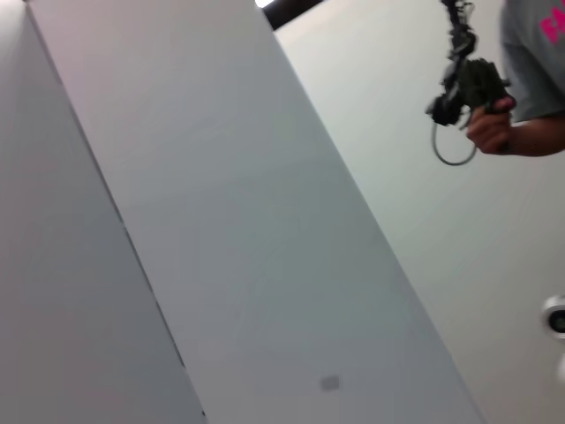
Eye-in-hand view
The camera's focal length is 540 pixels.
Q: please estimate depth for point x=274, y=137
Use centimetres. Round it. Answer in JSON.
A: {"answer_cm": 98}
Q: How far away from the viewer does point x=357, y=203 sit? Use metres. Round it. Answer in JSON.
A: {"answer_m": 0.95}
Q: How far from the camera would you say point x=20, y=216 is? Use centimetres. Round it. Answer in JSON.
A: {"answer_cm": 77}
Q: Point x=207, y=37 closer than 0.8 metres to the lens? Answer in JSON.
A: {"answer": false}
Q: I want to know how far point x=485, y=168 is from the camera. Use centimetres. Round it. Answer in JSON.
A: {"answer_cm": 212}
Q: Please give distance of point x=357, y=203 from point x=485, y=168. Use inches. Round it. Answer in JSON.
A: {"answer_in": 54}
